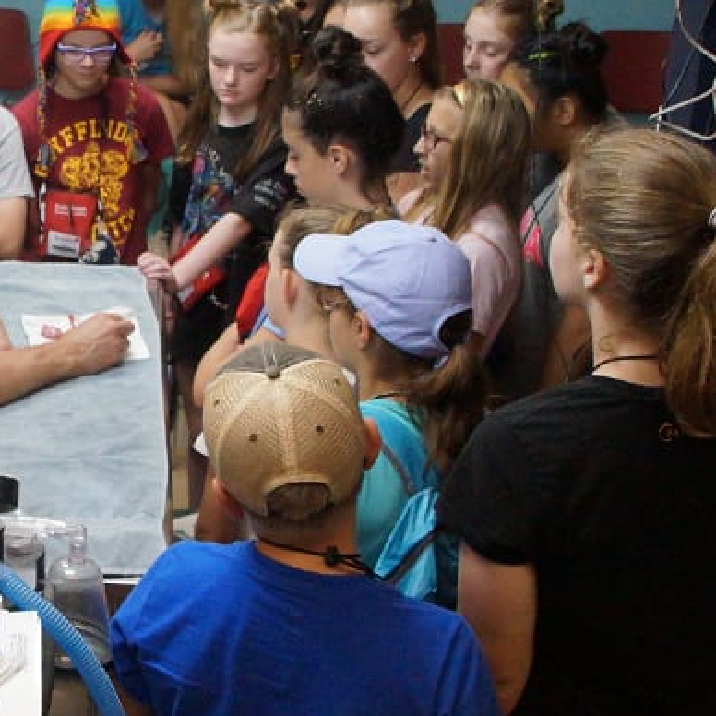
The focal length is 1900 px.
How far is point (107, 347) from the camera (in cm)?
326.4
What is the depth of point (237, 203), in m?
3.944
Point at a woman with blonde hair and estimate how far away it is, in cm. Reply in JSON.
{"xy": [224, 183], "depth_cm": 408.5}
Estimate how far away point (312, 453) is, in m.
2.110
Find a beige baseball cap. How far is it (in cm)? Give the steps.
Position in the image: (283, 425)
Edges: (211, 382), (362, 475)
Size in pixels = √((362 - 211)² + (475 - 382)²) = 177 px
Real size ≈ 19.9 cm
Distance = focal length · real size / size in pixels = 1900 · 19.9 / 177 = 213.6 cm
